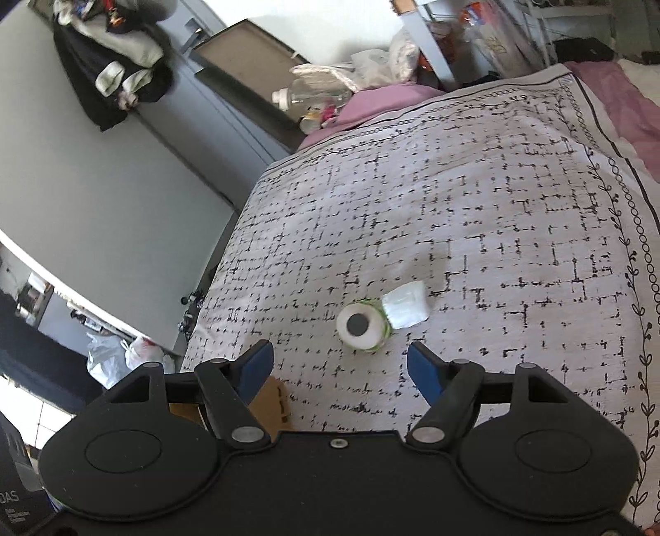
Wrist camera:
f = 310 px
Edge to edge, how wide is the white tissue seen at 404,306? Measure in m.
0.043
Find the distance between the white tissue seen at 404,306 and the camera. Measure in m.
0.295
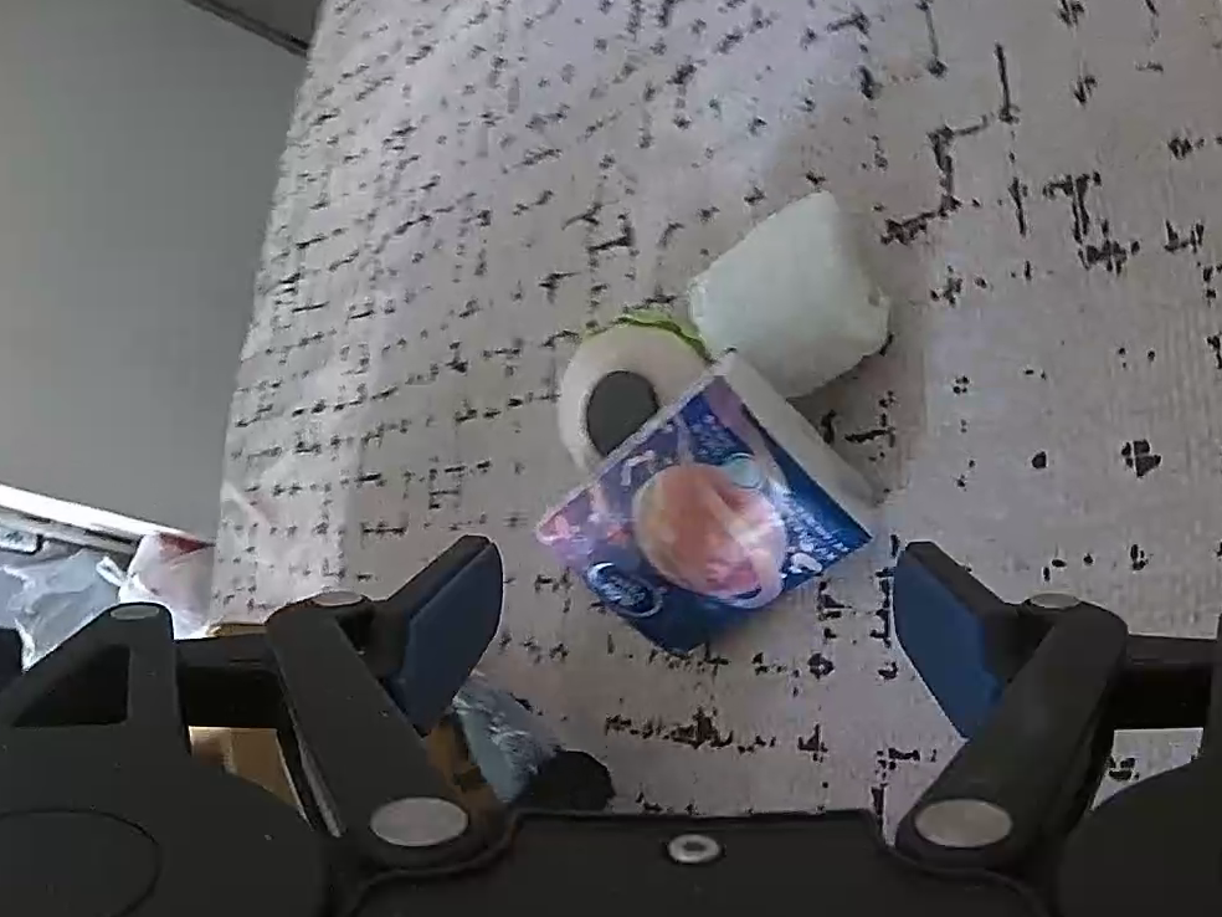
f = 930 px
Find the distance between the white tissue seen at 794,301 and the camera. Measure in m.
0.214
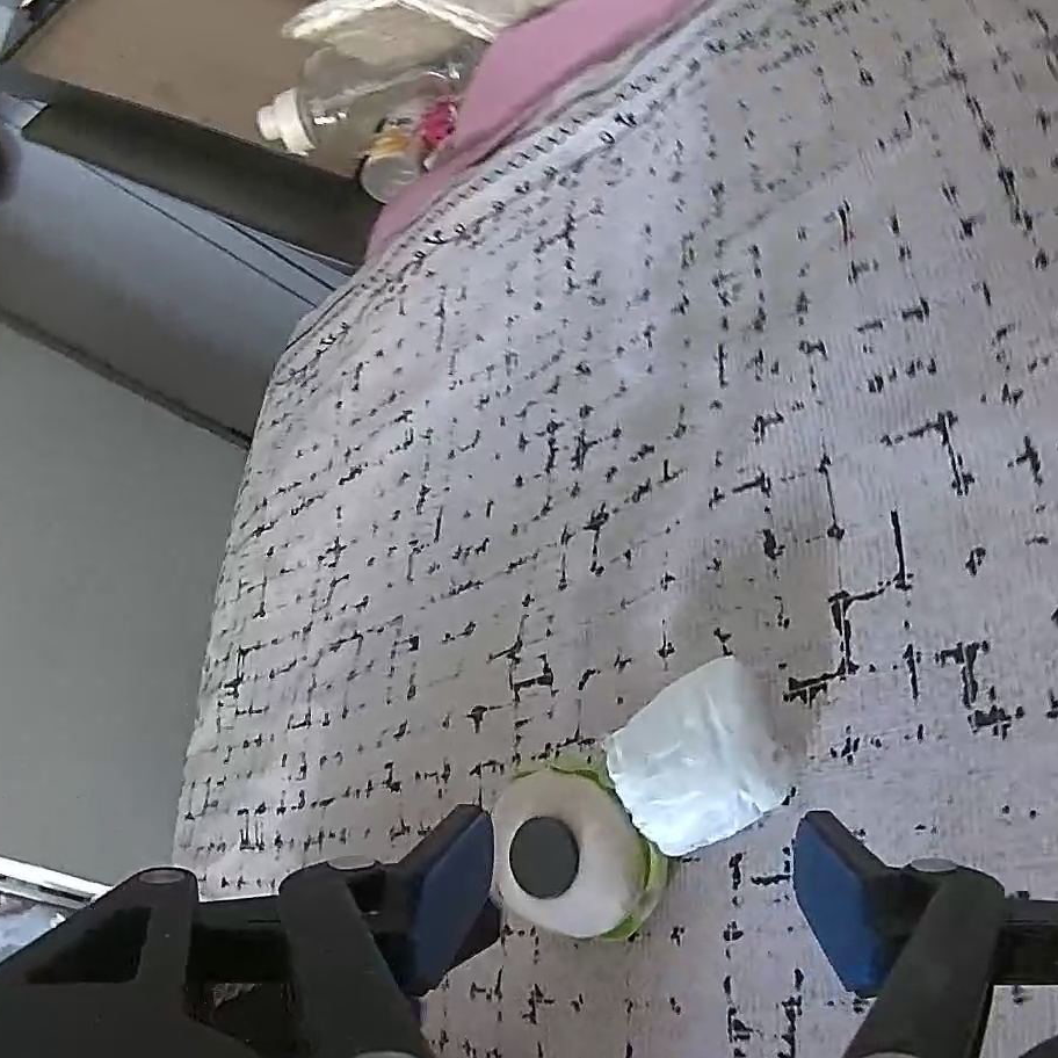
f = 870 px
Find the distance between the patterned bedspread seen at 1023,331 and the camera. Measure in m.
0.216
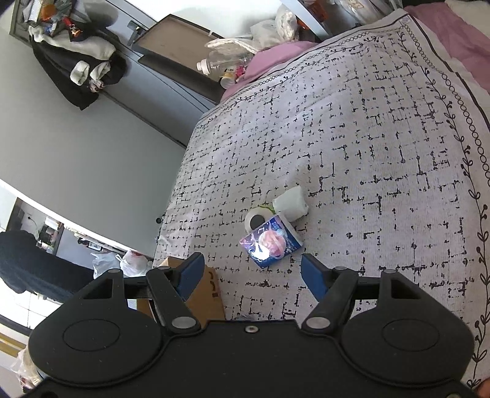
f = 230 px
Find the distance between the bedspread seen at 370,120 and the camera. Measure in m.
0.283
